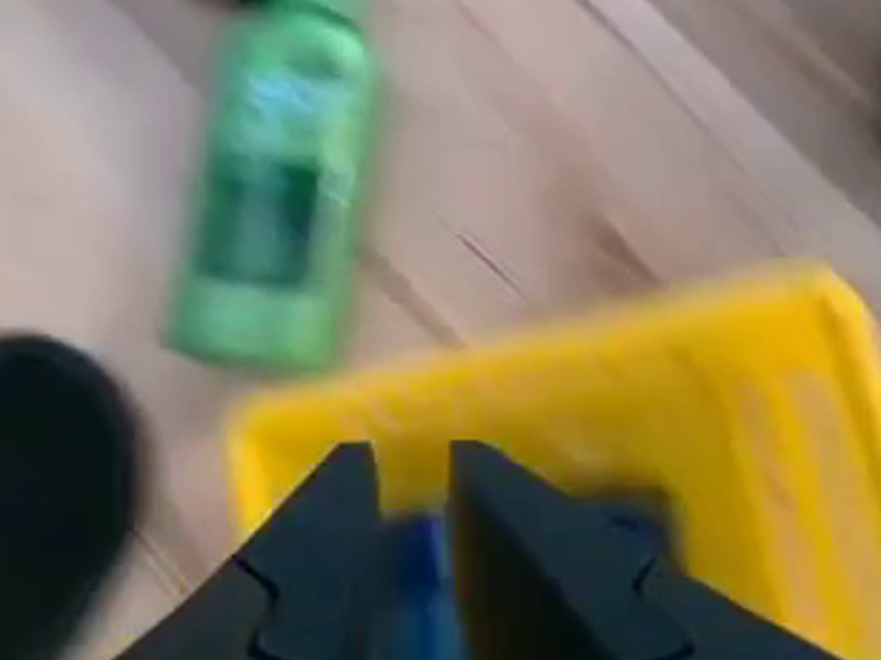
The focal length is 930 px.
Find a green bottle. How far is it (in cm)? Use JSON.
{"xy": [270, 275], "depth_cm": 20.2}
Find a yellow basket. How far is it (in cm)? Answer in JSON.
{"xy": [707, 395], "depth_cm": 20.6}
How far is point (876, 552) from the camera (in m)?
0.18
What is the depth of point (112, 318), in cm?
23.3
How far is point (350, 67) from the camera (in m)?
0.21
